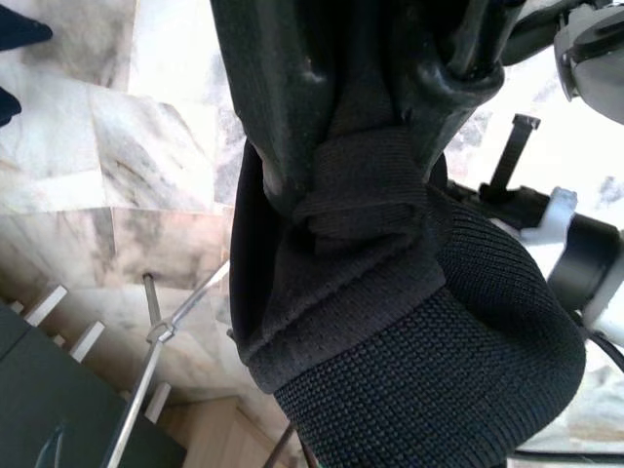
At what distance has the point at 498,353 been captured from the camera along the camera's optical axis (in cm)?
6.8

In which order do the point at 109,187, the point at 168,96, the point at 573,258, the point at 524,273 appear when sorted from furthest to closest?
the point at 109,187 > the point at 168,96 > the point at 573,258 > the point at 524,273

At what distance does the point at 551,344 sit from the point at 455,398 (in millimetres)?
27

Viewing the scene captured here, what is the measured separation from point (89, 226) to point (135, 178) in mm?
252

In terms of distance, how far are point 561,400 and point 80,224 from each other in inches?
50.35

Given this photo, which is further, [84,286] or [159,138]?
[84,286]

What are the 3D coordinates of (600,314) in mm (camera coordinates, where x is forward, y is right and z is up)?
(217, 162, -41)

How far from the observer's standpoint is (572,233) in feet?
0.73

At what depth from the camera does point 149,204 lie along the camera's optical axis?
105.7cm

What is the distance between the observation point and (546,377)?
7.0 cm

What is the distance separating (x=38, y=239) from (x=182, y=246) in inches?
18.65

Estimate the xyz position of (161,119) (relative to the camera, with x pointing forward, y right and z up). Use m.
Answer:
(0.915, -0.354, 0.289)

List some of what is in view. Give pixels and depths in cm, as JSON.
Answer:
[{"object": "black fabric", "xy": [419, 341], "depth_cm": 6.9}]

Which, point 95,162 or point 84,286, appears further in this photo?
point 84,286

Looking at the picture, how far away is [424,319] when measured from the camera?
74 mm

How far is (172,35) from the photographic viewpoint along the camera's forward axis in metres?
0.81

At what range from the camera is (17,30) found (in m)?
0.78

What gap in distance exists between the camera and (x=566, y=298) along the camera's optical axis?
228mm
